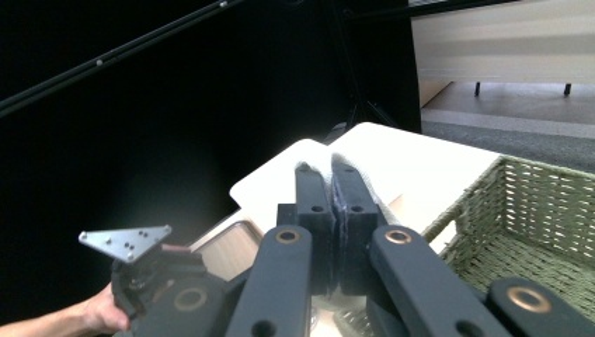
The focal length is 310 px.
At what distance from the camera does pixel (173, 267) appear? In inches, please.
15.4 inches
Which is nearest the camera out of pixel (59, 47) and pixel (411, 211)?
pixel (411, 211)
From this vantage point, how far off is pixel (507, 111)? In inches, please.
63.7 inches
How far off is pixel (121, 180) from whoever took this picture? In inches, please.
47.1 inches
